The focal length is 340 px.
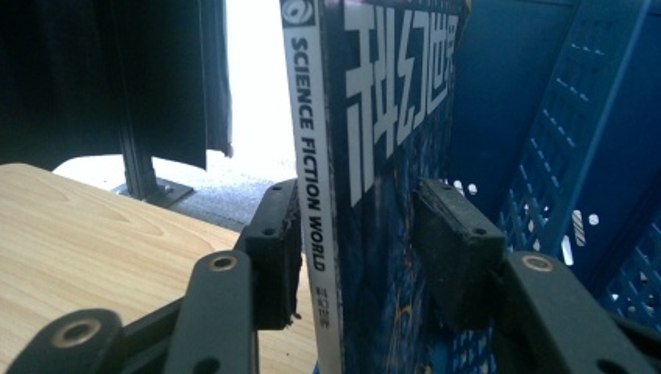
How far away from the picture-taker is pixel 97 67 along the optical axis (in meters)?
1.25

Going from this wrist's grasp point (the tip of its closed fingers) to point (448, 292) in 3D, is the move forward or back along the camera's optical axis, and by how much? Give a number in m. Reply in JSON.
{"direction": "back", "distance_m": 0.033}

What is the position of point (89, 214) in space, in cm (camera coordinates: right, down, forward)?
(-28.1, 3.3, 39.4)

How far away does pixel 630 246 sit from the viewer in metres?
0.22

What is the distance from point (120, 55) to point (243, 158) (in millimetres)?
823

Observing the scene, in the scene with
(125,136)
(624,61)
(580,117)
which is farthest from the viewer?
(125,136)

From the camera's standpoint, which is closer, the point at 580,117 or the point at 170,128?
the point at 580,117

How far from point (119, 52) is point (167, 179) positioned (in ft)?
2.02

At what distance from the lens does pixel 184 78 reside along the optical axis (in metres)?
1.28

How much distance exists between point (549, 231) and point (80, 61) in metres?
1.52

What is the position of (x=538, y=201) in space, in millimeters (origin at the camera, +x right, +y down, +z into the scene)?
(106, 8, 172)

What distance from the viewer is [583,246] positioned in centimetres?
24.3

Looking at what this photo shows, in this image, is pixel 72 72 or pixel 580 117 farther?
pixel 72 72

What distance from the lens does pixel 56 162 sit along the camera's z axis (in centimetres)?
128.3

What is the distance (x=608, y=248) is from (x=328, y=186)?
267 millimetres

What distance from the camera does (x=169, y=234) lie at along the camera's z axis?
0.38 m

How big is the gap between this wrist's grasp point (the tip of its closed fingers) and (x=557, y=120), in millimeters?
130

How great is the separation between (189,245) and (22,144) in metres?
1.21

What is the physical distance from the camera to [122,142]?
4.477ft

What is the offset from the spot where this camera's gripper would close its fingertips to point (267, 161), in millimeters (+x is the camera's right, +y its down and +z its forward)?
(-361, -149, 1804)

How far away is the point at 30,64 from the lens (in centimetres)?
110.2

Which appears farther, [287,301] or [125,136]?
[125,136]

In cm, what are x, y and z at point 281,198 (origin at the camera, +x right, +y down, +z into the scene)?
(-1.2, 0.3, 8.7)

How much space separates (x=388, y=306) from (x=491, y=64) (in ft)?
0.60

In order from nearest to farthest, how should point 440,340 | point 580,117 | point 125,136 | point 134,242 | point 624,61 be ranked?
point 624,61 → point 580,117 → point 440,340 → point 134,242 → point 125,136

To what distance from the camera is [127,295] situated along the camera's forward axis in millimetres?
299

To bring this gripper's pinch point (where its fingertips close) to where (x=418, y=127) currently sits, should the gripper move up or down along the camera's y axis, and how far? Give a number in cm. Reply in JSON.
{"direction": "up", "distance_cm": 3.0}
